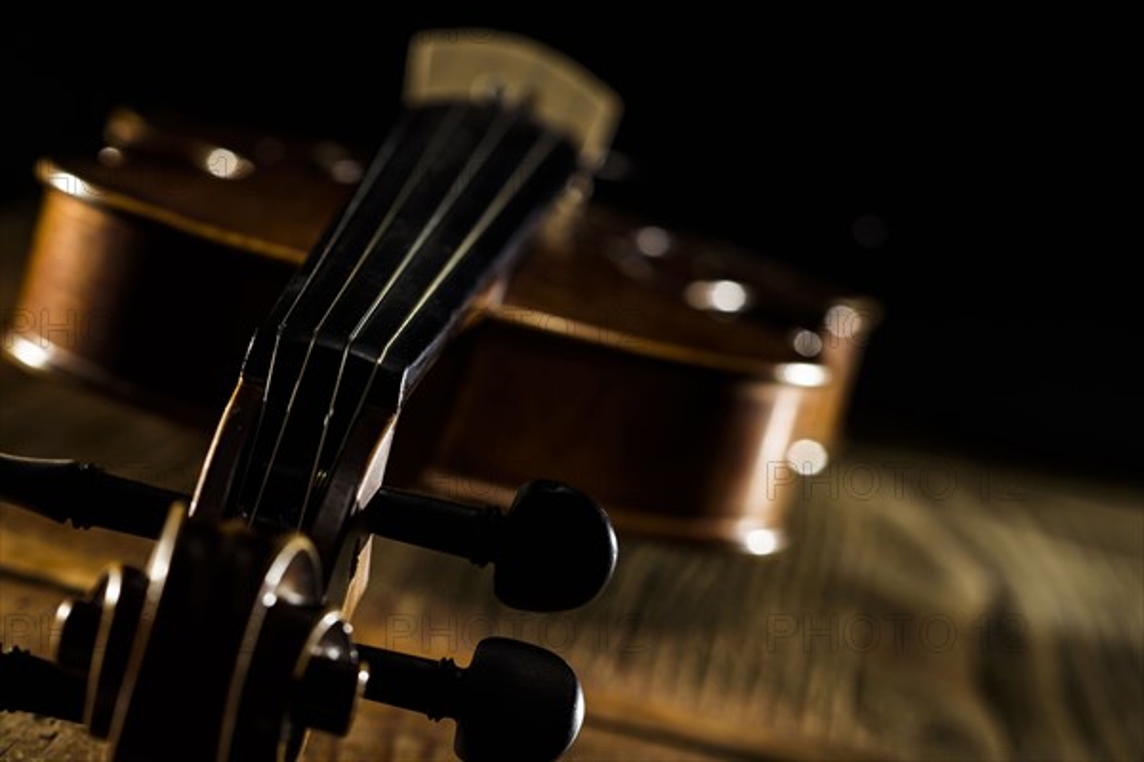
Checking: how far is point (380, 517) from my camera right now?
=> Approx. 31.6 centimetres
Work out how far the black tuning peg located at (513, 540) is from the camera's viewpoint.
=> Approx. 30.5 centimetres
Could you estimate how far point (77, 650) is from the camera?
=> Approx. 27.7 centimetres
